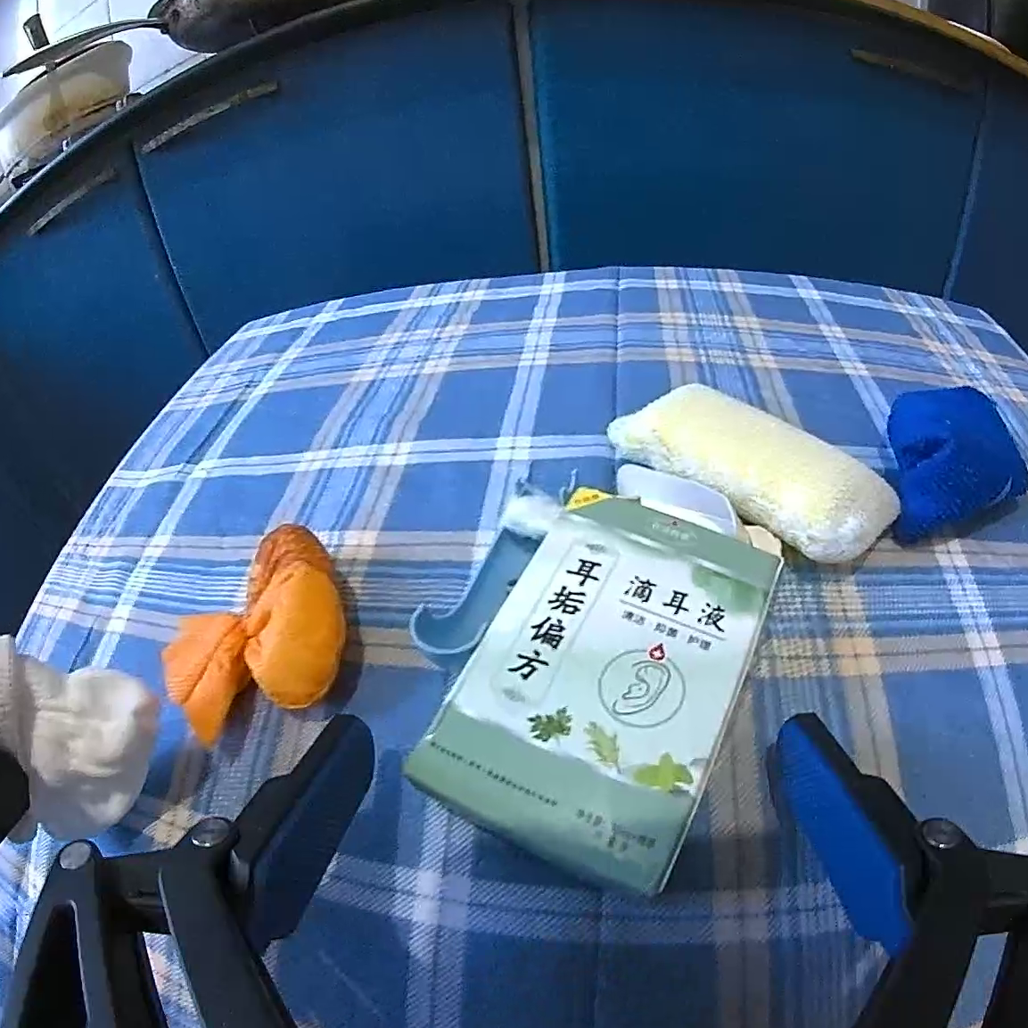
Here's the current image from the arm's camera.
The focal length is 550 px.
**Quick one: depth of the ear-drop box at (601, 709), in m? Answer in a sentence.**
The ear-drop box at (601, 709) sits 0.106 m from the camera.

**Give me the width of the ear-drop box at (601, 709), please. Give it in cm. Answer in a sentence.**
The estimated width of the ear-drop box at (601, 709) is 5.5 cm.

